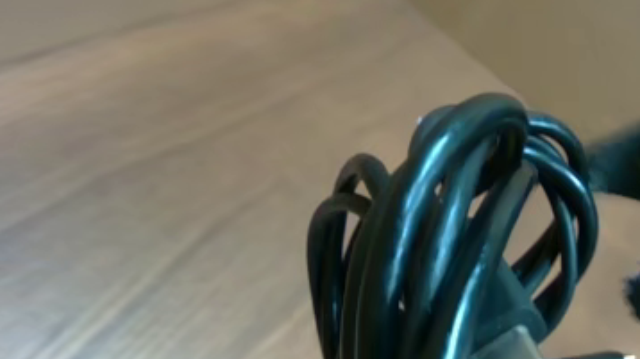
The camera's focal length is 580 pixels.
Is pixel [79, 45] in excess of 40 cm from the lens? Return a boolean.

true

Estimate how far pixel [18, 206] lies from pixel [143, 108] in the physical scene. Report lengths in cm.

17.2 cm

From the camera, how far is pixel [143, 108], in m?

0.654 m

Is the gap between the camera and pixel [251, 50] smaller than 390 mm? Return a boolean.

false

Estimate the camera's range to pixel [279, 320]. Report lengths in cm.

53.6 cm

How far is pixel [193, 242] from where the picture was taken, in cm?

56.3 cm

